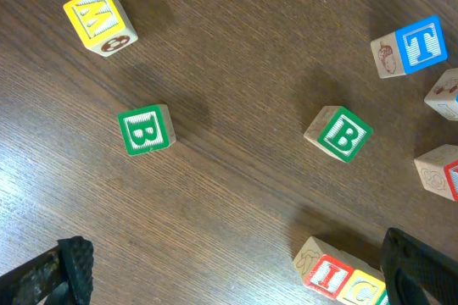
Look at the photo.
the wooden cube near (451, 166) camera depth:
20 centimeters
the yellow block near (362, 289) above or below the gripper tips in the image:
below
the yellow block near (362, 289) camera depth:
21 centimeters
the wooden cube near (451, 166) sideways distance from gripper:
right by 16 centimeters
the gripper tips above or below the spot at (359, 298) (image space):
above
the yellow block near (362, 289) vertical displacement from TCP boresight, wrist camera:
down by 12 centimeters
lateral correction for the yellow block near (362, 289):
right by 11 centimeters
